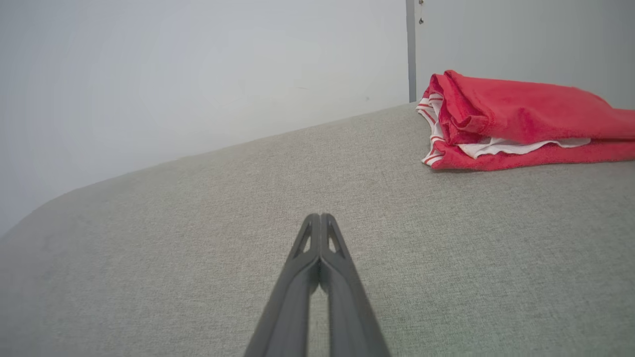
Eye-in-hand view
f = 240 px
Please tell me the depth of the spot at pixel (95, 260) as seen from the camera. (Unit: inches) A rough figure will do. 11 in
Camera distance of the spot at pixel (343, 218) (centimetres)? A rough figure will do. 23 cm
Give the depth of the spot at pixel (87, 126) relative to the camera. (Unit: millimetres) 648 mm
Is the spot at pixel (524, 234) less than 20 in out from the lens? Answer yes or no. yes
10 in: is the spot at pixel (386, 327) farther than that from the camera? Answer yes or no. no
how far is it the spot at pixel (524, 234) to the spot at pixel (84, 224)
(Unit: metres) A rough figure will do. 0.54 m
